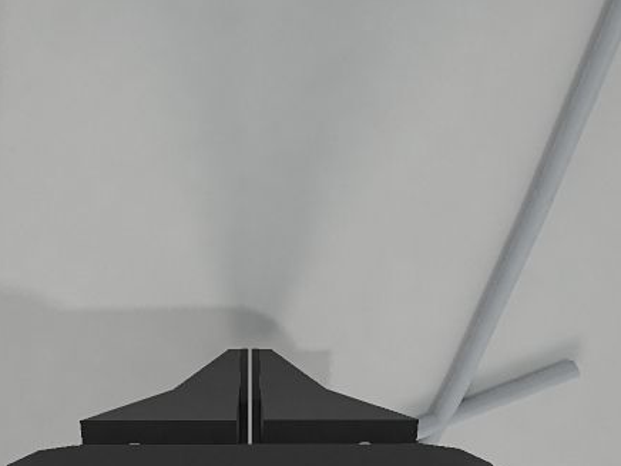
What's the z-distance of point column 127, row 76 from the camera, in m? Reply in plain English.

Point column 127, row 76 appears at a camera distance of 0.13 meters.

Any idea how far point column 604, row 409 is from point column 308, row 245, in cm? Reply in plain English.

Taking depth into account, point column 604, row 409 and point column 308, row 245 are 9 centimeters apart.

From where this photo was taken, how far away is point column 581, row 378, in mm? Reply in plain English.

The camera is separated from point column 581, row 378 by 172 millimeters.

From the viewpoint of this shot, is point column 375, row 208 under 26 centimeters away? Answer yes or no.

yes

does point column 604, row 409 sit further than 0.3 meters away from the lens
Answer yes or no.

no

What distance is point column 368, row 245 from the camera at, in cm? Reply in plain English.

Measured from the camera, point column 368, row 245 is 15 centimeters away.

